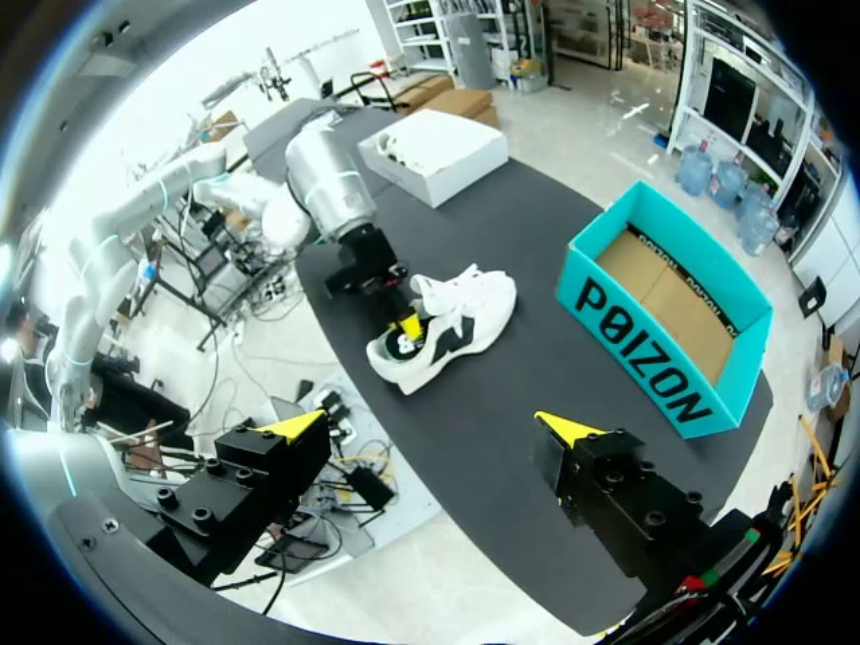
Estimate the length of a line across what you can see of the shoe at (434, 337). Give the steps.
True size ~ 24.4 cm
Edge pixels: (400, 389), (479, 272)
Apparent size = sqrt((479 - 400)**2 + (389 - 272)**2) = 141 px
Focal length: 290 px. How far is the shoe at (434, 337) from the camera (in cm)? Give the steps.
Distance from the camera = focal length * true size / apparent size = 290 * 24.4 / 141 = 50.2 cm
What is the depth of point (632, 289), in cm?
48.0
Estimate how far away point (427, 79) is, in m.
2.27
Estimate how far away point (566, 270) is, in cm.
43.4
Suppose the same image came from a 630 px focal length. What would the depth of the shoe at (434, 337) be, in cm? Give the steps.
Distance from the camera = focal length * true size / apparent size = 630 * 24.4 / 141 = 109.0 cm
